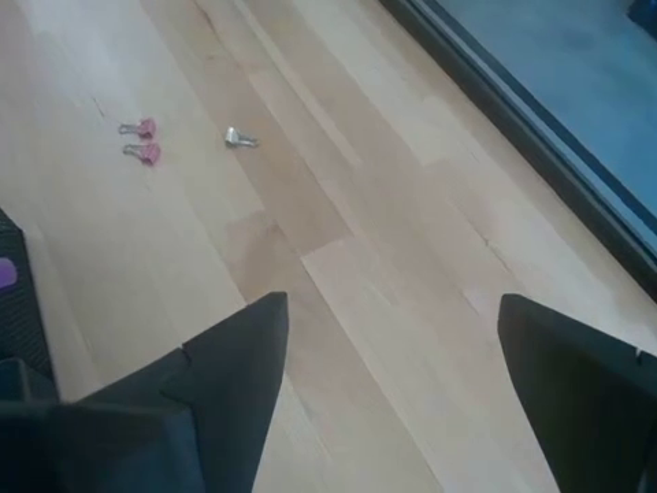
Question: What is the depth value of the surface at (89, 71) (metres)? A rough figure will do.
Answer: 0.38 m

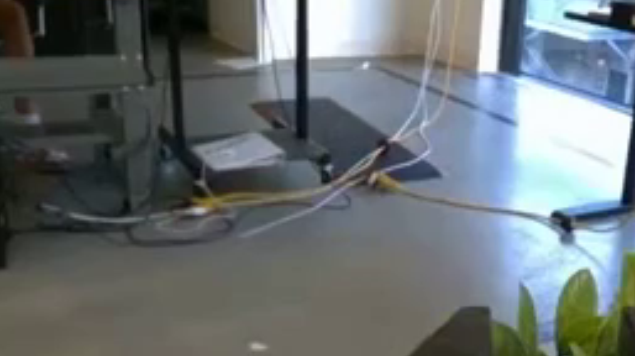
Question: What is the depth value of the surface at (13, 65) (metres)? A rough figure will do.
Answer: 2.70 m

